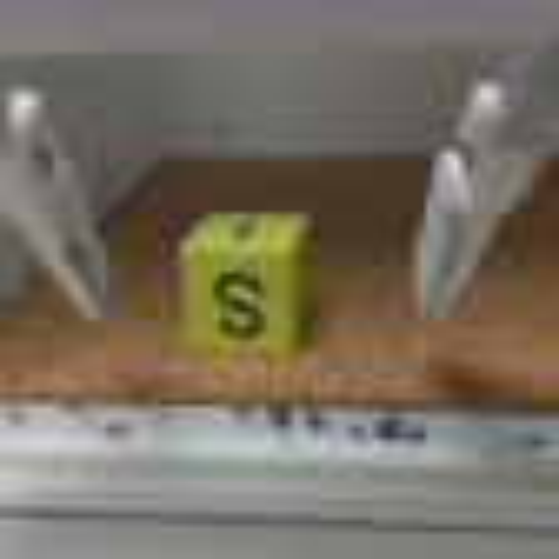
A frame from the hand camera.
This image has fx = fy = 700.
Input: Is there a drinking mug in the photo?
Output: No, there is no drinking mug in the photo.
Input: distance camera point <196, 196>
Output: approx. 39.2cm
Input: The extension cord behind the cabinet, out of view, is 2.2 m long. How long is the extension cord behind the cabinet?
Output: The extension cord is 2.2 m long.
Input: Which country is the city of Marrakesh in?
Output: Morocco
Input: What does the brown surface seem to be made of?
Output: Cork
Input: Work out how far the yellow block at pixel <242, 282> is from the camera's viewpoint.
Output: approx. 21.0cm
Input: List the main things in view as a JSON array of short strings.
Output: ["cube with letters", "two gripper fingers", "brown speckled surface", "pale walls", "white ledge with dark chips"]
